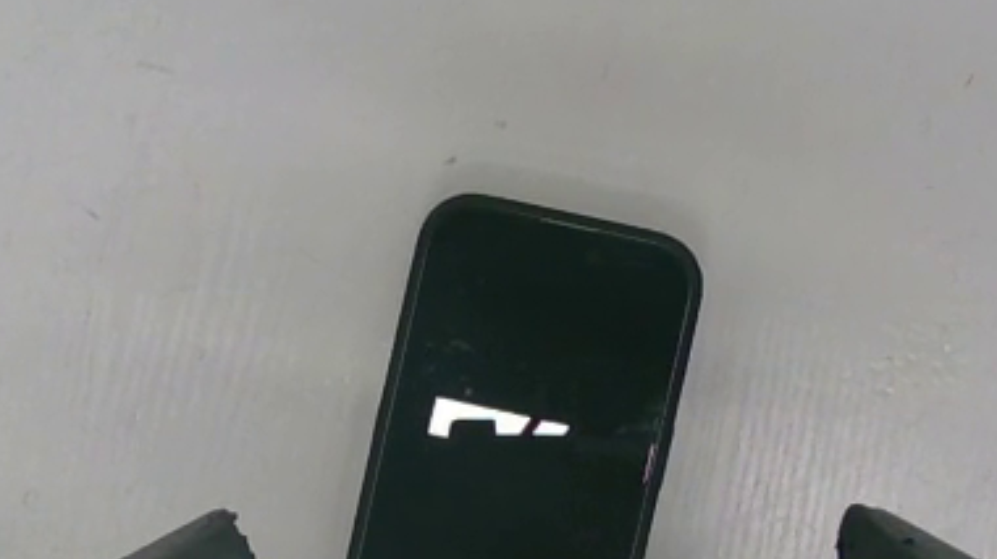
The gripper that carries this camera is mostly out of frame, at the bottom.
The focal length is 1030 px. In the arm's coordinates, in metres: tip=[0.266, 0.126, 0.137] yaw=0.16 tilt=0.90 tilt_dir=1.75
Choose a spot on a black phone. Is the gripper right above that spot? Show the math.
Black phone: pixel (512, 492)
Spot straight below the gripper: (560, 489)
Offset right in the picture ≈ -0.012 m
Offset up in the picture ≈ 0.000 m
Picture right, in the arm's axes = (cos(yaw), sin(yaw)) = (cos(0.16), sin(0.16)) = (0.987, 0.159)
Picture up, in the arm's axes = (-sin(yaw), cos(yaw)) = (-0.159, 0.987)
Move = offset right × picture right + offset up × picture up = -0.012 × (0.987, 0.159) + 0.000 × (-0.159, 0.987) = (-0.012, -0.002) m
New position = tip + move = (0.266, 0.126) + (-0.012, -0.002) = (0.254, 0.124) m
Length of the move = √((-0.012)² + (-0.002)²) = 0.012 m
Lined up (within 0.02 m)? 0.012 < 0.02, so yes
